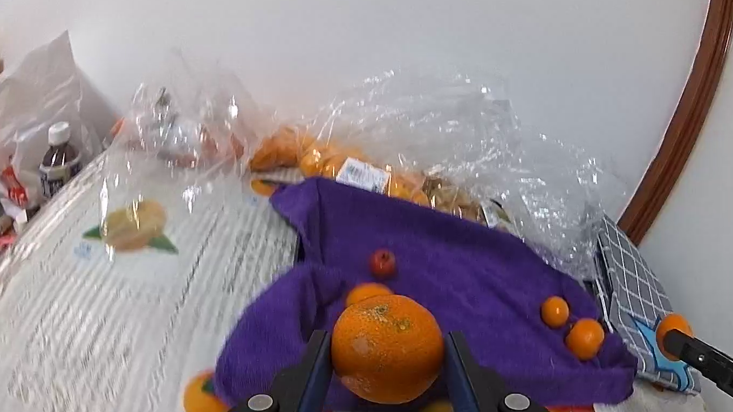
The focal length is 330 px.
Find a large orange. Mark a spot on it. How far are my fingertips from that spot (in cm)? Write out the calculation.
Where the fingertips would meet: pixel (387, 341), depth ≈ 13.1 cm
Large orange: pixel (388, 341), depth ≈ 10.9 cm
Ahead = object depth − fingertip depth = 10.9 − 13.1 = -2.2 cm
Right of the fingertips ≈ 0.0 cm
Down from the fingertips ≈ -0.6 cm
Straight-line distance = √(ahead² + right² + down²) = √((-2.2)² + 0.0² + (-0.6)²) = 2.3 cm
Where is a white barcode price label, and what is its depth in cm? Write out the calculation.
Position in the image: (355, 173)
Edges: (341, 168), (388, 182)
Apparent size = √((388 − 341)² + (182 − 168)²) = 49 px
Real size ≈ 5.9 cm
Depth = focal length × real size ÷ apparent size = 330 × 5.9 ÷ 49 = 39.7 cm
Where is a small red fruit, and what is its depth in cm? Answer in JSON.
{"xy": [382, 263], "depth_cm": 27.1}
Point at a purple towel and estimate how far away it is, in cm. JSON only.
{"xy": [484, 285], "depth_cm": 33.5}
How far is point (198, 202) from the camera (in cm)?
27.1
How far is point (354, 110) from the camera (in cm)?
39.5
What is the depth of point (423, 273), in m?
0.311
